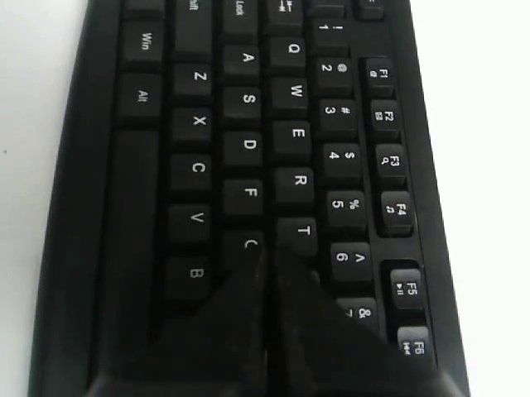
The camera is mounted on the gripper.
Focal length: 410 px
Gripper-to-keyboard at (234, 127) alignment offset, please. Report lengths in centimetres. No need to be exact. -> 1 cm left, then 4 cm up
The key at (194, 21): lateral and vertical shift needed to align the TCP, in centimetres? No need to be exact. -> 3 cm left, then 8 cm up
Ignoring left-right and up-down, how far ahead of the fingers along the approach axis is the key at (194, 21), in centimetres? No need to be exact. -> about 8 cm
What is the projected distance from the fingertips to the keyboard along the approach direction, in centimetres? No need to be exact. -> about 5 cm
